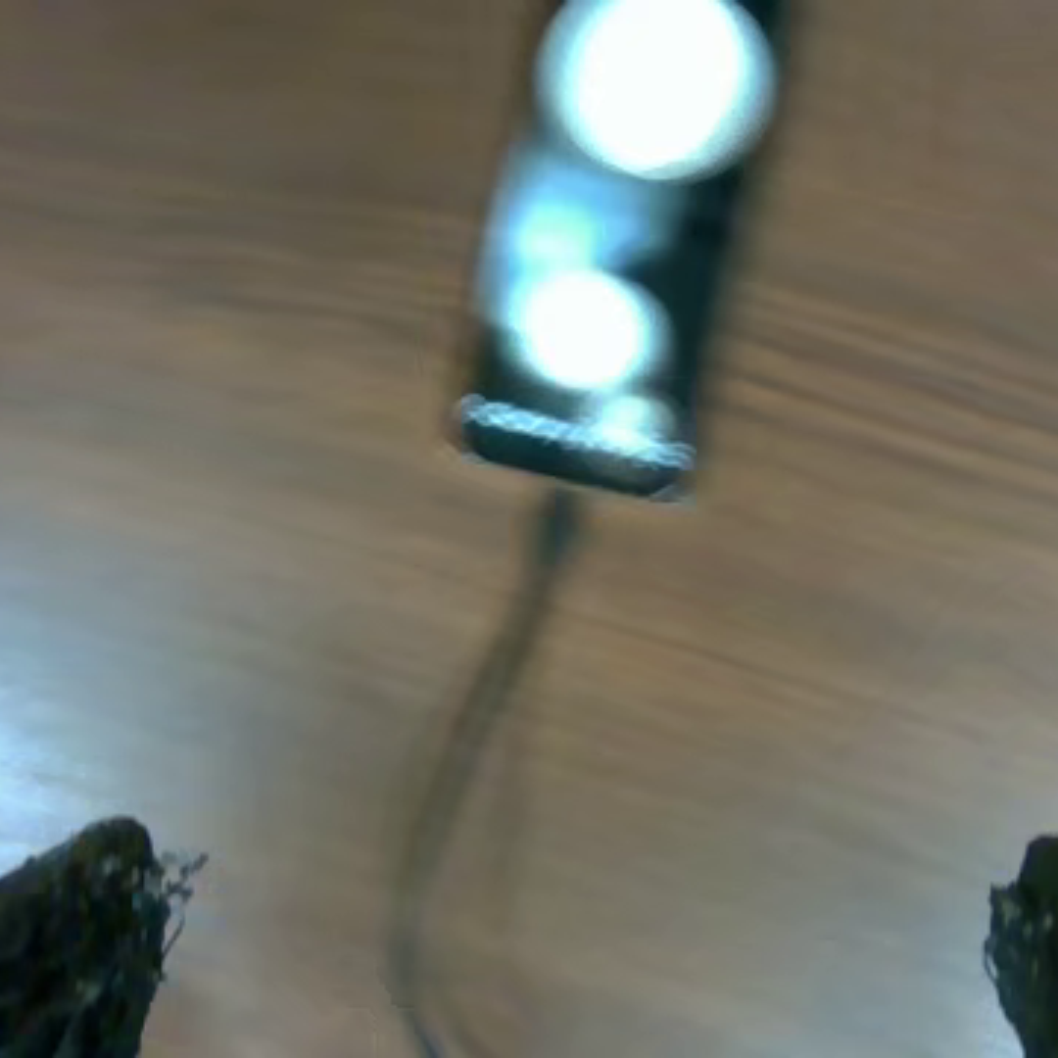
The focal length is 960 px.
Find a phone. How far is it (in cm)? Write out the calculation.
Position in the image: (650, 72)
Edges: (492, 202), (730, 254)
Size in pixels = sqrt((730 - 492)^2 + (254 - 202)^2) = 244 px
Actual size: about 7.4 cm
Depth = focal length * actual size / size in pixels = 960 * 7.4 / 244 = 29.1 cm
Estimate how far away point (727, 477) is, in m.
0.280
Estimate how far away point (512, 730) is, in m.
0.286
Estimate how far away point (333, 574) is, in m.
0.293
